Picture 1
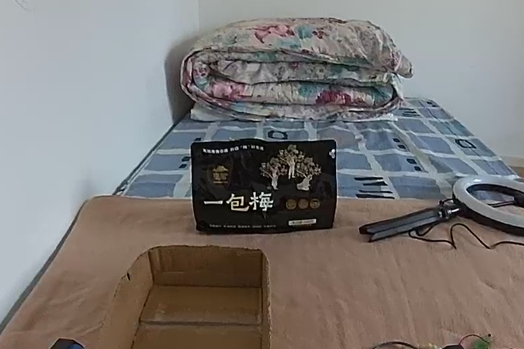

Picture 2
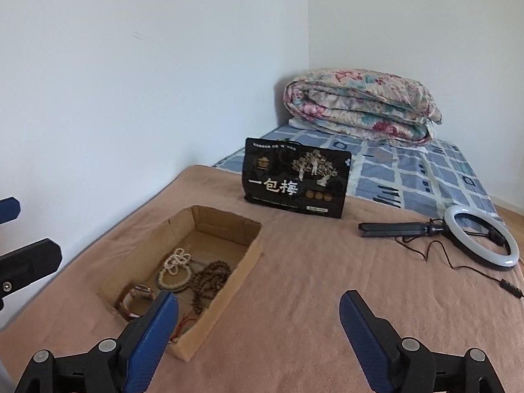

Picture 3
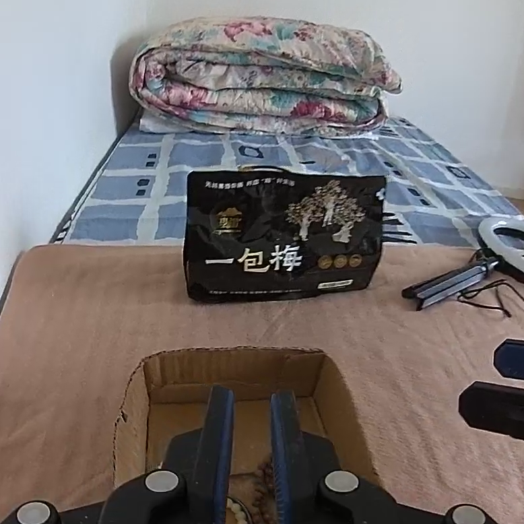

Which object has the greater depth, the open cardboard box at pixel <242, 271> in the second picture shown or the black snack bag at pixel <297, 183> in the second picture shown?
the black snack bag
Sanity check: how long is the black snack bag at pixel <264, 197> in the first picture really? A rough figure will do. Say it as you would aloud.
twenty-three centimetres
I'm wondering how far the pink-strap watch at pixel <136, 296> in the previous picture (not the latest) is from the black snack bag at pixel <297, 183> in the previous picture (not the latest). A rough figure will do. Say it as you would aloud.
thirty-eight centimetres
